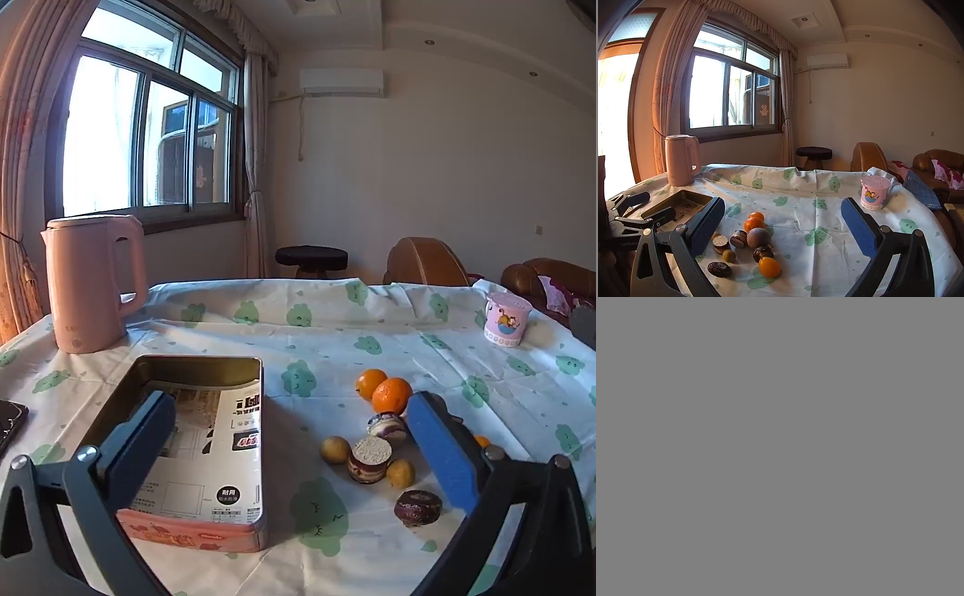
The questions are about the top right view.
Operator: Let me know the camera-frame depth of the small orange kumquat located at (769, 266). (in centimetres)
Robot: 17.2 centimetres
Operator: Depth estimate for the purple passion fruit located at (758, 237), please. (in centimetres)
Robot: 22.7 centimetres
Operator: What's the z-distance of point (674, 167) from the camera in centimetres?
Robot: 47.3 centimetres
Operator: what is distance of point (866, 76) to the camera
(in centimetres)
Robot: 185.7 centimetres
